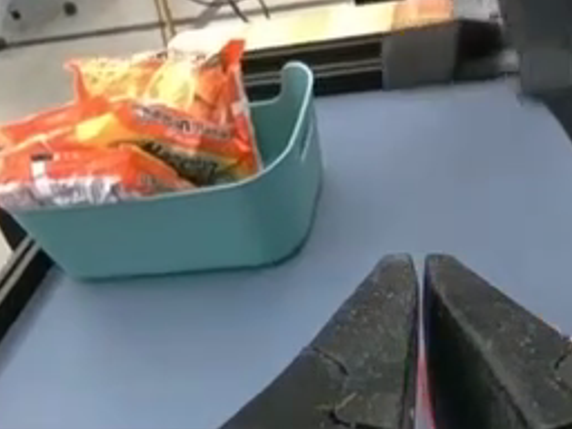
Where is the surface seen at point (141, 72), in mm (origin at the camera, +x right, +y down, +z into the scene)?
(-101, -101, 517)

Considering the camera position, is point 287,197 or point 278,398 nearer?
point 278,398

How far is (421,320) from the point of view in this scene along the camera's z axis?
9.1cm

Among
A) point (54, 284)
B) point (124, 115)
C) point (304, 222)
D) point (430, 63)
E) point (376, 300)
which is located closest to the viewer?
point (376, 300)

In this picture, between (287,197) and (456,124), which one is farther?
(456,124)

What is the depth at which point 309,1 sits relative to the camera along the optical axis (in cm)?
292.2

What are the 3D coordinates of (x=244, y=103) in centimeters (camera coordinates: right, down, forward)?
(-2.9, -8.0, 52.0)

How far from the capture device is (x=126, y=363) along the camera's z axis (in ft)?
1.454

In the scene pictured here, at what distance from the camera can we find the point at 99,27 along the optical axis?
3377 mm

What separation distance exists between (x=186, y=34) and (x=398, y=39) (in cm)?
55.0

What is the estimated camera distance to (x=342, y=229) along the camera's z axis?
48.0 centimetres

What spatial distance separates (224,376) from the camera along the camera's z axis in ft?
1.351

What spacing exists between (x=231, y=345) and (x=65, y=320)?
0.126 metres

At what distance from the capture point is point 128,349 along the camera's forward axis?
45.1 centimetres

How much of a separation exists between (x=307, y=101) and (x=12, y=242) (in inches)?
10.79

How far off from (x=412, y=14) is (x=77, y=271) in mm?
398

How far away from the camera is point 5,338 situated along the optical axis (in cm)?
49.3

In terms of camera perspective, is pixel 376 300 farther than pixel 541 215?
No

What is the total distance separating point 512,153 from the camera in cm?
48.9

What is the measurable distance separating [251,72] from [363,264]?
292 millimetres

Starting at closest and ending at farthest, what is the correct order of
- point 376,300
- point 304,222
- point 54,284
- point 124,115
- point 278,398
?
1. point 278,398
2. point 376,300
3. point 124,115
4. point 304,222
5. point 54,284

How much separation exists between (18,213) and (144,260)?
0.081 meters

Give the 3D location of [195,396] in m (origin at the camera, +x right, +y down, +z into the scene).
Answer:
(-0.048, 0.098, 0.407)
